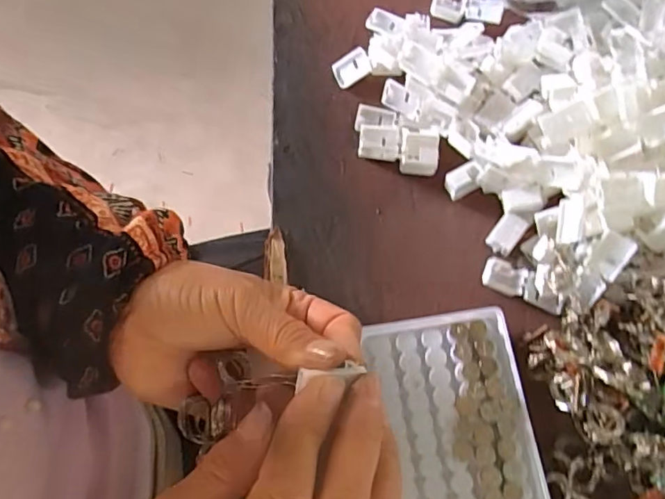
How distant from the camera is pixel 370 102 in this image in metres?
0.391

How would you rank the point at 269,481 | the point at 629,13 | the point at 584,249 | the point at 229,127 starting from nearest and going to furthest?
the point at 269,481, the point at 584,249, the point at 629,13, the point at 229,127

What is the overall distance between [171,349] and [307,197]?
0.526 feet

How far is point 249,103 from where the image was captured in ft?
4.229

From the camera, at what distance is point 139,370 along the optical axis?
0.250 m

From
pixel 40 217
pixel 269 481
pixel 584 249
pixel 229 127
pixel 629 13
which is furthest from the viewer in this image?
pixel 229 127

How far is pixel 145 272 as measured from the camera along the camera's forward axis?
25.6 cm

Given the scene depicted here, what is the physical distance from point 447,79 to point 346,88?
76mm

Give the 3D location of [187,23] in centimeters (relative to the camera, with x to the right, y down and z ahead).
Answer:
(-34.0, -53.3, 129.2)

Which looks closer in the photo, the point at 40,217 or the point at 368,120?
the point at 40,217

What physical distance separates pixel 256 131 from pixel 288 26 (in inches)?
34.58

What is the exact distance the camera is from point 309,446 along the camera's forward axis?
0.635 feet

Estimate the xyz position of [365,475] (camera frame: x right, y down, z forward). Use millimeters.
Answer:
(12, 81, 192)

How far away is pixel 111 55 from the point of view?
129.7 centimetres

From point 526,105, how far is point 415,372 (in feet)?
0.647

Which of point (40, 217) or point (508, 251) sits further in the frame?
point (508, 251)

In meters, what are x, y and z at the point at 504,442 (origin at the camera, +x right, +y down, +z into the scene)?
(0.098, 0.110, 0.301)

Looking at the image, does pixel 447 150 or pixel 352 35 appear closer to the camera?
pixel 447 150

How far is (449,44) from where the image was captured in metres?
0.387

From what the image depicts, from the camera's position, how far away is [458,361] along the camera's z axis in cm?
32.0

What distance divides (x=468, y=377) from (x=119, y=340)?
0.190 meters

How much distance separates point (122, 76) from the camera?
1284mm

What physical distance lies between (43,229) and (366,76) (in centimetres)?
23.9
